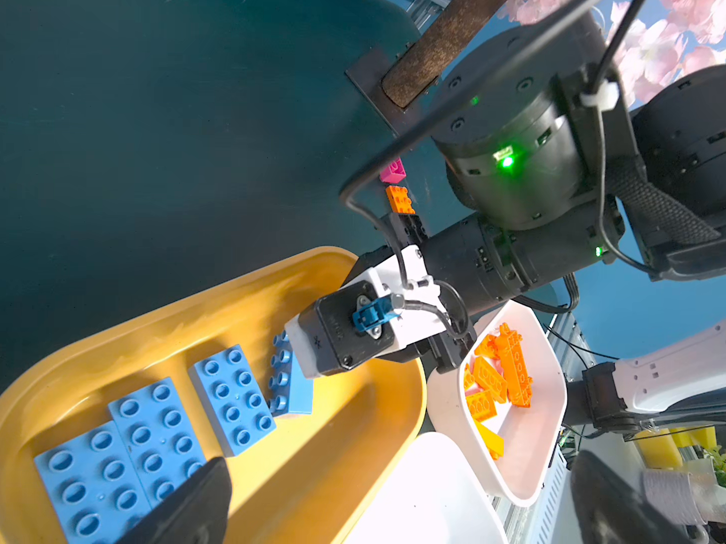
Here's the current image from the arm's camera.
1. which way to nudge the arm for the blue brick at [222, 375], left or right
Hmm, left.
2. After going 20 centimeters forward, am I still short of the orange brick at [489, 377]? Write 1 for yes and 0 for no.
1
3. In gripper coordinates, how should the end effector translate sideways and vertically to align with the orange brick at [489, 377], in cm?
The alignment correction needed for the orange brick at [489, 377] in the tool frame is 12.5 centimeters to the right and 23.4 centimeters down.
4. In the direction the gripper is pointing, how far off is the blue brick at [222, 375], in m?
About 0.118 meters along the axis.
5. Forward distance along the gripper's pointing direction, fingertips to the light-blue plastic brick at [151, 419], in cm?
Roughly 8.1 centimeters.
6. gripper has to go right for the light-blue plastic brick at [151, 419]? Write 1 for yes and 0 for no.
0
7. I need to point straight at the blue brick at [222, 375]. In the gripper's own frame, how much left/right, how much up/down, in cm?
Aligning the claw with the blue brick at [222, 375] in the gripper frame takes 11.9 centimeters to the left and 7.4 centimeters down.
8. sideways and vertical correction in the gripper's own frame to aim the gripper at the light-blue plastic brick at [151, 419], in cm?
It's 14.3 centimeters to the left and 7.1 centimeters down.
